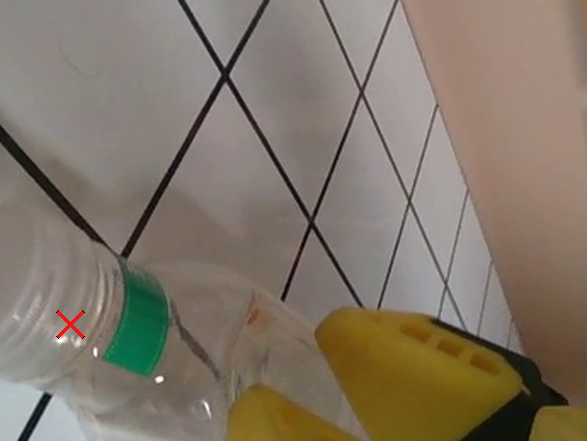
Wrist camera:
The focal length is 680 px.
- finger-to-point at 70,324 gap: 3 inches
